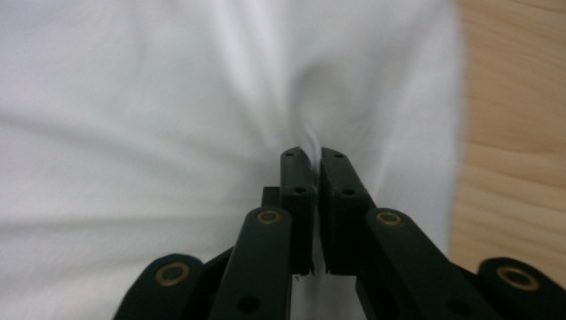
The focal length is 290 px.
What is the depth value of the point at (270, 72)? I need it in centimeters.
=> 12.3 cm
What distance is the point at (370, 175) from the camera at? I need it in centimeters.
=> 10.9 cm
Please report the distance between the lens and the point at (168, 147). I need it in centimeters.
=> 10.5 cm
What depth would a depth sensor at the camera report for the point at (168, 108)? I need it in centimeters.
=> 11.4 cm
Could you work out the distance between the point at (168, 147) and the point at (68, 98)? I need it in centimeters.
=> 4.3 cm
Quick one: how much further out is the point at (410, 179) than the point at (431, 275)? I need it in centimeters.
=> 5.2 cm
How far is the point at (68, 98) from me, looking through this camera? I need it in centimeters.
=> 10.7 cm
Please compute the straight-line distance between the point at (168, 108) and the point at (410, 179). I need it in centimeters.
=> 9.6 cm
